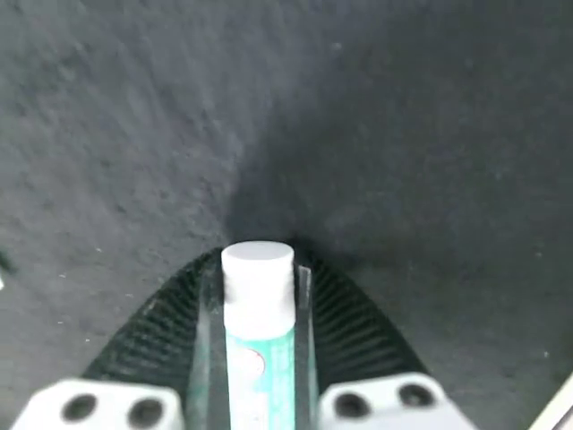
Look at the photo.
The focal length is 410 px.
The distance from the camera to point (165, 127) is 10.1 centimeters.
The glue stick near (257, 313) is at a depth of 12.1 centimeters.
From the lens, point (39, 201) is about 12.7 centimeters away.
